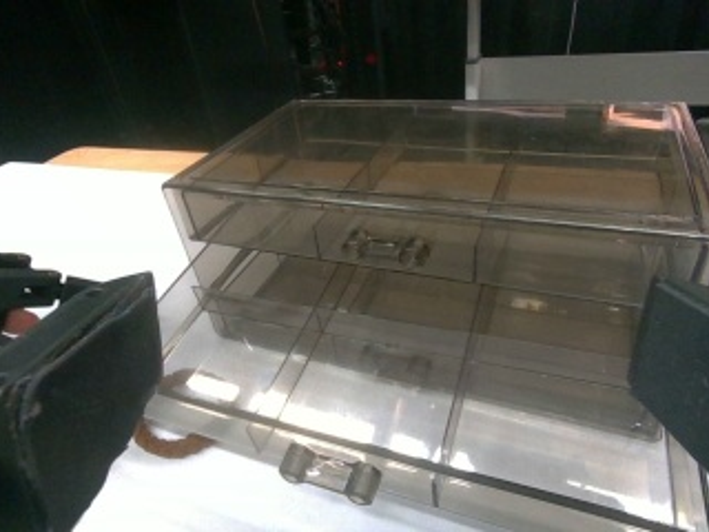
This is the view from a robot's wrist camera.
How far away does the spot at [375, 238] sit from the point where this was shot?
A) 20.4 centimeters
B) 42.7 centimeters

A)

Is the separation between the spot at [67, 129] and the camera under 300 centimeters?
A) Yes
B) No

A)

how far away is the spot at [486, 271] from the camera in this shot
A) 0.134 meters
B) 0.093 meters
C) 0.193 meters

C)

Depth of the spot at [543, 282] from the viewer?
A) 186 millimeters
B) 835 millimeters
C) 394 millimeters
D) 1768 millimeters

A)

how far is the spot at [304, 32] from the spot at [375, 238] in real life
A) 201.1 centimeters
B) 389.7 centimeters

A)

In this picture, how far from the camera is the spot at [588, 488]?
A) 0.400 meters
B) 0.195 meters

B)

